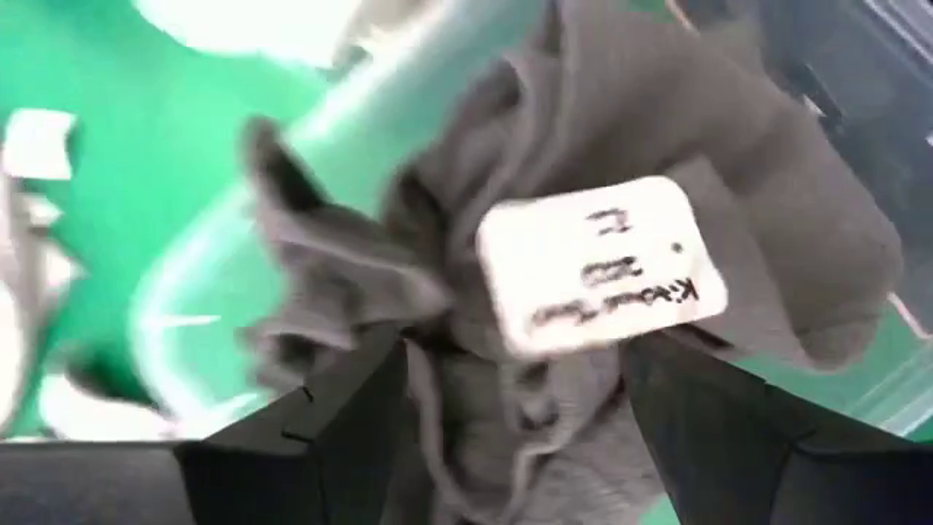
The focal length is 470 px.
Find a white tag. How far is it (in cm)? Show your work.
Location: (34, 152)
Edges: (35, 179), (40, 110)
Span in pixels = sqrt((40 - 35)^2 + (179 - 110)^2) = 69 px
Actual span ≈ 4.8 cm
Depth = focal length * actual span / span in pixels = 470 * 4.8 / 69 = 32.7 cm
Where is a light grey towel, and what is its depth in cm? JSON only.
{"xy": [776, 196], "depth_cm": 15.4}
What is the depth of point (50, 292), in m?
0.32
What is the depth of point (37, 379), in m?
0.33
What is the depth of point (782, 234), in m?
0.15
